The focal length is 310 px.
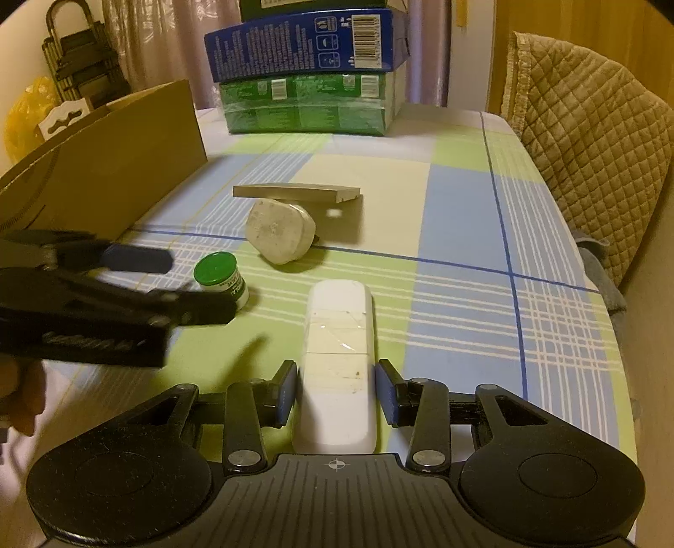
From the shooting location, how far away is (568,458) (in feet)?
0.154

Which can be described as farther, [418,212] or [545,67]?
[545,67]

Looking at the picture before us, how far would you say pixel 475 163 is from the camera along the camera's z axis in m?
0.339

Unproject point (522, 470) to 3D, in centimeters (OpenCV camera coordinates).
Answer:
(3.7, 3.6, 4.8)

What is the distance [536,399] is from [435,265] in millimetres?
120

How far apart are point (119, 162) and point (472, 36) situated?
0.948 metres

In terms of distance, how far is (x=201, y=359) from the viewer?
0.183 m

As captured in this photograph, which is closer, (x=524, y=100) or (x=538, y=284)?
(x=538, y=284)

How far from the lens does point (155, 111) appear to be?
0.273 metres

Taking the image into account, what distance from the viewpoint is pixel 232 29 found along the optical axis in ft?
1.025

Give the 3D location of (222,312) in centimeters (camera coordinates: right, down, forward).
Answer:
(-5.8, 1.1, 15.3)

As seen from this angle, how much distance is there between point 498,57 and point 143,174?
0.600 m

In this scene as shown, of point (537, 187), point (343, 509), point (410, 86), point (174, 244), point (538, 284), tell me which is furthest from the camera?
point (410, 86)

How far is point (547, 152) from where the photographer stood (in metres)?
0.432

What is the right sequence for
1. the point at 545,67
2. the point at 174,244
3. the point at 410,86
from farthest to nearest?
the point at 410,86, the point at 545,67, the point at 174,244

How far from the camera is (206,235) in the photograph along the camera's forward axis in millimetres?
271

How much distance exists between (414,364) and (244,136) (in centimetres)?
44.1

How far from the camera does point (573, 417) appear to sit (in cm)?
13.4

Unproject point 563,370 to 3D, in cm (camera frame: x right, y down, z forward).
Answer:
(14.2, 5.0, 15.6)

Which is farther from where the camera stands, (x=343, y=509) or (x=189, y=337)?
(x=189, y=337)

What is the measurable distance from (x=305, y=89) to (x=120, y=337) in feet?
1.332

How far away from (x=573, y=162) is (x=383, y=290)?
526mm

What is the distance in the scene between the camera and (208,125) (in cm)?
51.9
